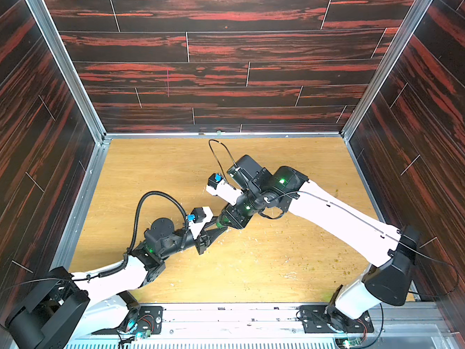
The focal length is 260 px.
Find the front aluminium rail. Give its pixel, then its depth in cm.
(185, 325), 74.9 cm
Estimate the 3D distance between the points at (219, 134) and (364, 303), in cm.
88.1
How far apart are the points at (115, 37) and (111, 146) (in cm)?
49.9
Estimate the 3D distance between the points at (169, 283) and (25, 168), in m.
0.565
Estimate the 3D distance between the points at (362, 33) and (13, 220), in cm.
124.4
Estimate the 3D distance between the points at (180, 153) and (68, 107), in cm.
48.2
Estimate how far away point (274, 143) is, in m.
1.210
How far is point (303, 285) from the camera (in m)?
0.816
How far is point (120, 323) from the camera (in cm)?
63.3
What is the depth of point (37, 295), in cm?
44.1
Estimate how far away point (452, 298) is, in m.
0.727
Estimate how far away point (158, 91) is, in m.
1.059
